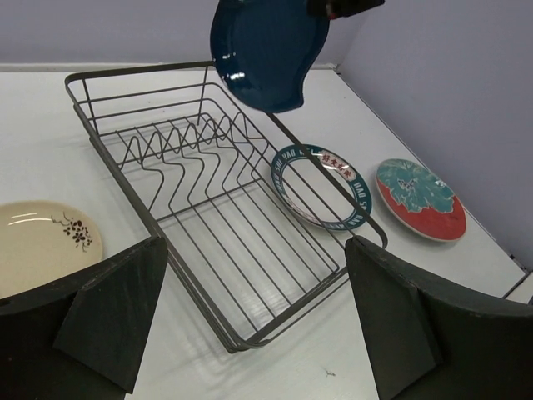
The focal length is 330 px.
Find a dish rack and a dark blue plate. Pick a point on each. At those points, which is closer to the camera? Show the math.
Dish rack: at (187, 157), depth ≈ 53.9 cm
Dark blue plate: at (267, 43), depth ≈ 40.3 cm
Depths: 40.3 < 53.9
Closer to the camera: dark blue plate
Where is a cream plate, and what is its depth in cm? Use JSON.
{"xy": [51, 241], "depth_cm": 38.1}
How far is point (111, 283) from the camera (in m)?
0.099
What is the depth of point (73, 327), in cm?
8.0
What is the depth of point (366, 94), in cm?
95.1
